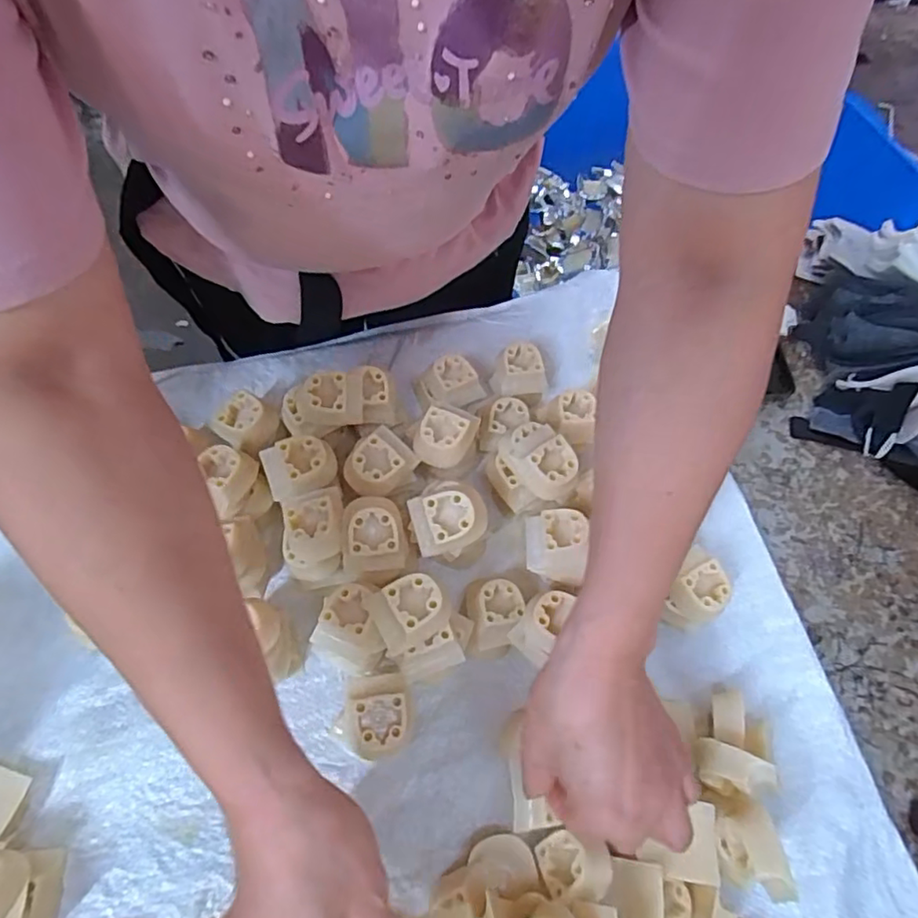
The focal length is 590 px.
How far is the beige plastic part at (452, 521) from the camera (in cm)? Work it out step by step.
Edges: (410, 520), (487, 520)
Actual span ≈ 5.0 cm
Span in the image = 487 − 410 = 77 px
Depth = focal length × actual span ÷ span in the image = 590 × 5.0 ÷ 77 = 38.3 cm
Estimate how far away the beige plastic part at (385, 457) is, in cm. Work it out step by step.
Edges: (403, 441), (354, 491)
Actual span ≈ 4.8 cm
Span in the image = √((403 − 354)² + (491 − 441)²) = 70 px
Depth = focal length × actual span ÷ span in the image = 590 × 4.8 ÷ 70 = 40.5 cm
